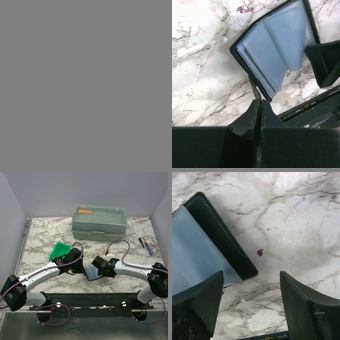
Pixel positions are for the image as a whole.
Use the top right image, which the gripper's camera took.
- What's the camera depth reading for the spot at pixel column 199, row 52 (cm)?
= 19.5
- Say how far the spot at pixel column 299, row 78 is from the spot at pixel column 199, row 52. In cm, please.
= 19.2
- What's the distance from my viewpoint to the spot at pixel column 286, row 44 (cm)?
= 21.1
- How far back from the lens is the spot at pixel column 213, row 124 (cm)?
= 24.5
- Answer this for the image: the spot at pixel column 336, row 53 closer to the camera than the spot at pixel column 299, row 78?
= yes
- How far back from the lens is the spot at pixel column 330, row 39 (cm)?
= 27.5
